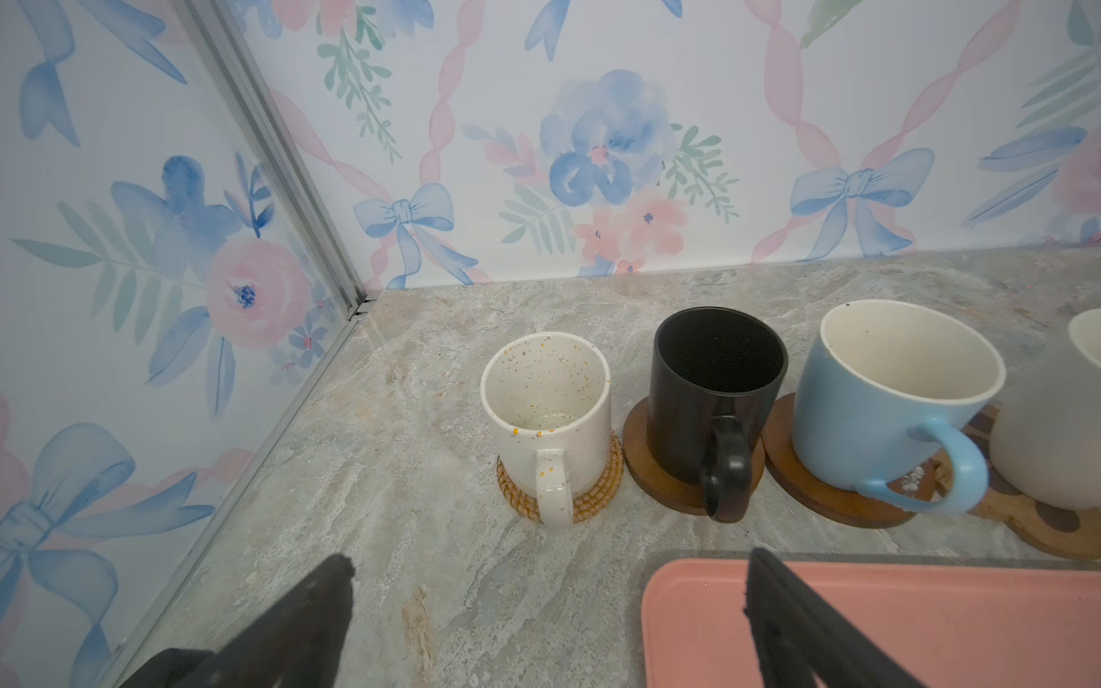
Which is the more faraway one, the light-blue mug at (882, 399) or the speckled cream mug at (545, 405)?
the speckled cream mug

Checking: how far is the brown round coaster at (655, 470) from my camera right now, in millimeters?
301 millimeters

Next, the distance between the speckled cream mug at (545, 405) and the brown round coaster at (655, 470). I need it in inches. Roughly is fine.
4 inches

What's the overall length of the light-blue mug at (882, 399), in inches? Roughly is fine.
5 inches

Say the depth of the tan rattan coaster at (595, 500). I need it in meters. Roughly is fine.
0.30 meters

